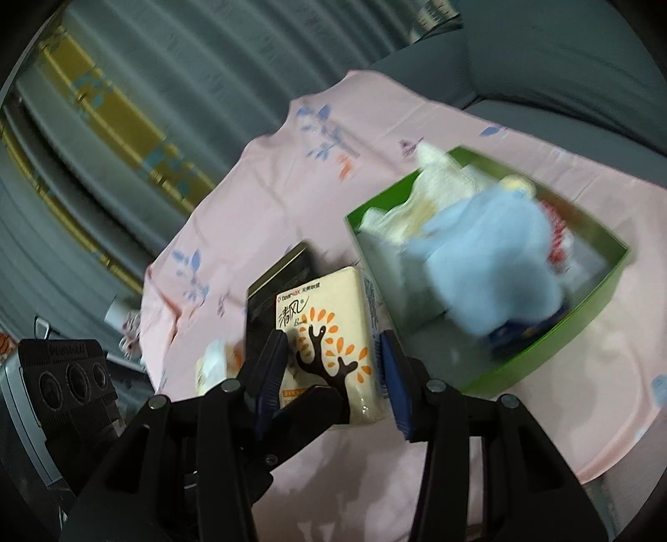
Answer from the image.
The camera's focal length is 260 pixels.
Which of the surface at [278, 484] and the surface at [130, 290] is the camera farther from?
surface at [130, 290]
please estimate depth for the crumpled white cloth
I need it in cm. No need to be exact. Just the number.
26
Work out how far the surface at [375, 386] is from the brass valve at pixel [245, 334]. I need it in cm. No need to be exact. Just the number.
no brass valve in this image
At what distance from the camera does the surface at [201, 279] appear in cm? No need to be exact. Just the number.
70
